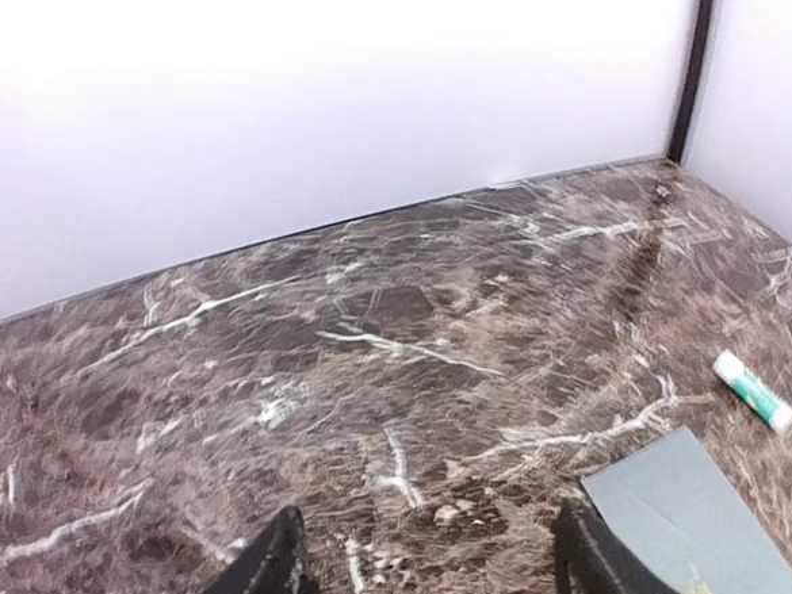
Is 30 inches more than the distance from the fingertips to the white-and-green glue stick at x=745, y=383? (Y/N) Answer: Y
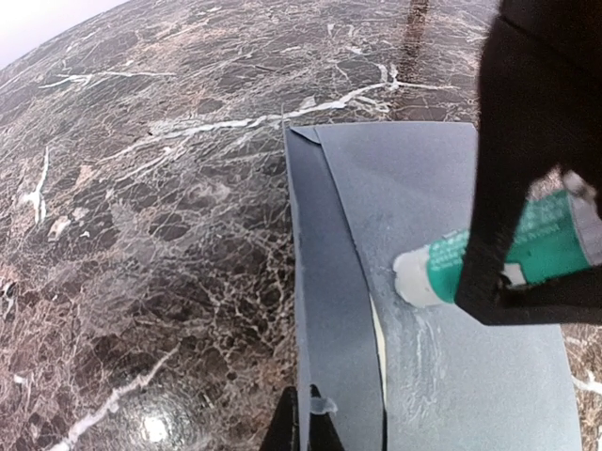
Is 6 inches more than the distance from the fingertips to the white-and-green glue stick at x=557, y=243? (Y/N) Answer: Y
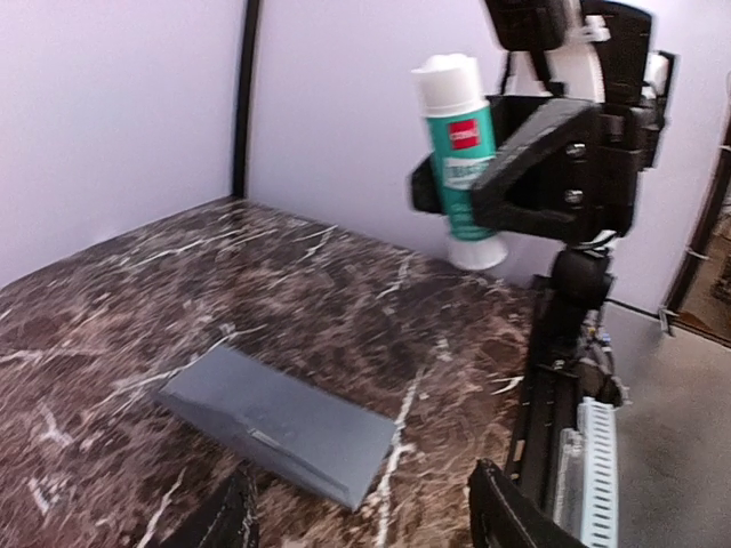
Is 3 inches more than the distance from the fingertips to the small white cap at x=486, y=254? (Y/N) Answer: N
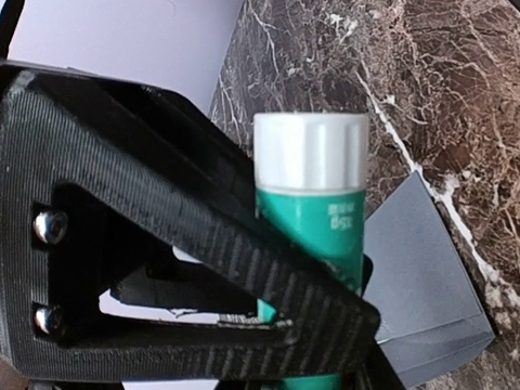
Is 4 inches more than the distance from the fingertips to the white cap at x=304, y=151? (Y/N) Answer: Y
